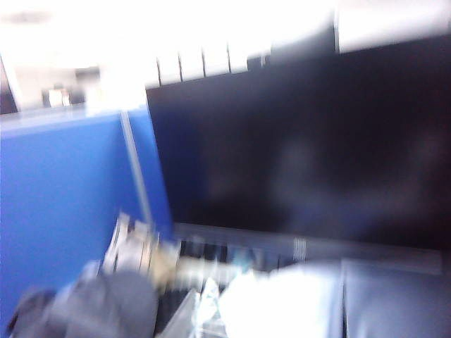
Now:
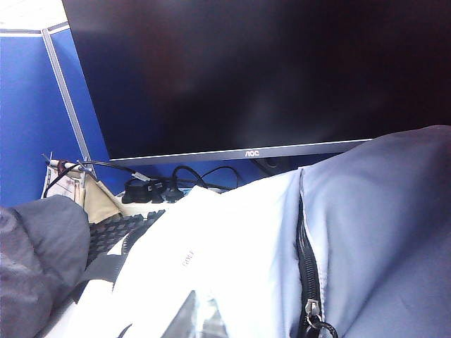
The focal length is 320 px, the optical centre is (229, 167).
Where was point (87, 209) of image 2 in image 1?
[151, 269]
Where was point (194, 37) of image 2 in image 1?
[257, 148]
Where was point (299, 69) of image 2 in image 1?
[345, 187]
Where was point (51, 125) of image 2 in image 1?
[120, 184]
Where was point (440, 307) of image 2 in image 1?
out of view
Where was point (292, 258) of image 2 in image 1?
out of view
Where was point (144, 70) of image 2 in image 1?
[210, 164]
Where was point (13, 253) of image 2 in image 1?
[104, 325]
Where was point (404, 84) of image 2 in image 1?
[439, 214]
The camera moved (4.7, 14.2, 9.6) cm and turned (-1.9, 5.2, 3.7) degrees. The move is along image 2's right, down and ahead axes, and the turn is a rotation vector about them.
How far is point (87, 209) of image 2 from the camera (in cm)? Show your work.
Same point in image 1: (151, 269)
Lens distortion: small
Without the rotation = (151, 269) rotated by (1.9, -5.2, -3.7) degrees = (127, 266)
Shift in y = 266 - 209 = 57 px
Pixels from centre = 266 - 167 = 99 px
Depth = (focal length * move down - pixels from centre * move ahead) / shift = (320 * 14.2 - 99 * 9.6) / 57 = (4544 - 950.4) / 57 = 3593.6 / 57 = 63.0 cm
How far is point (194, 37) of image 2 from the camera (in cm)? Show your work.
Same point in image 1: (257, 148)
Lens distortion: small
Without the rotation = (257, 148) rotated by (1.9, -5.2, -3.7) degrees = (226, 137)
Shift in y = 137 - 37 = 100 px
Pixels from centre = 137 - 167 = -30 px
Depth = (focal length * move down - pixels from centre * move ahead) / shift = (320 * 14.2 - (-30) * 9.6) / 100 = (4544 - (-288)) / 100 = 4832 / 100 = 48.3 cm
